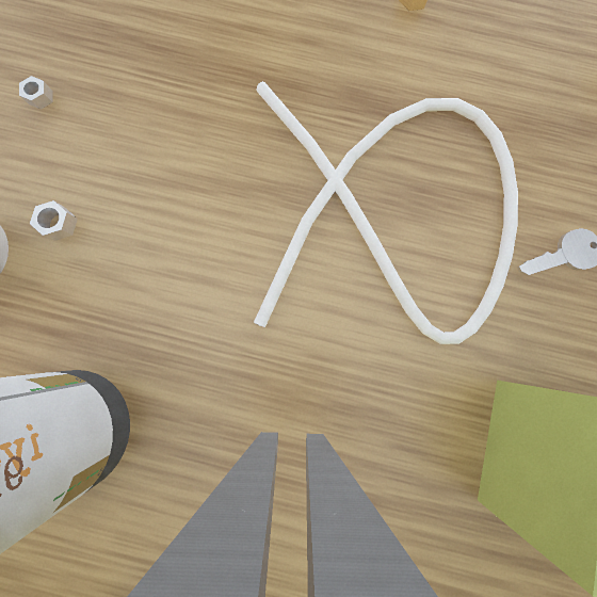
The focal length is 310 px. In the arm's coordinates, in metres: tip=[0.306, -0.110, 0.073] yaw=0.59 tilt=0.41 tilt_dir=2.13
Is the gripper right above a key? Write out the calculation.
Key: pixel (566, 254)
Spot straight below the gripper: (291, 395)
Gap right in the image ≈ 0.143 m
Gap up in the image ≈ 0.077 m
Image right, in the arm's axes = (cos(yaw), sin(yaw)) = (cos(0.59), sin(0.59)) = (0.831, 0.556)
Image up, in the arm's axes = (-sin(yaw), cos(yaw)) = (-0.556, 0.831)
Move = gap right × image right + gap up × image up = 0.143 × (0.831, 0.556) + 0.077 × (-0.556, 0.831) = (0.076, 0.143) m
Goal = tip + move = (0.306, -0.110) + (0.076, 0.143) = (0.382, 0.033) m
Distance to move = √(0.076² + 0.143²) = 0.162 m
Lined up (within 0.02 m)? 0.162 ≥ 0.02, so no
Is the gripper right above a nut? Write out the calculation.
Nut: pixel (46, 218)
Spot straight below the gripper: (291, 395)
Gap right in the image ≈ -0.129 m
Gap up in the image ≈ 0.085 m
Image right, in the arm's axes = (cos(yaw), sin(yaw)) = (cos(0.59), sin(0.59)) = (0.831, 0.556)
Image up, in the arm's axes = (-sin(yaw), cos(yaw)) = (-0.556, 0.831)
Move = gap right × image right + gap up × image up = -0.129 × (0.831, 0.556) + 0.085 × (-0.556, 0.831) = (-0.154, -0.001) m
Goal = tip + move = (0.306, -0.110) + (-0.154, -0.001) = (0.152, -0.111) m
Distance to move = √((-0.154)² + (-0.001)²) = 0.154 m
Lined up (within 0.02 m)? 0.154 ≥ 0.02, so no
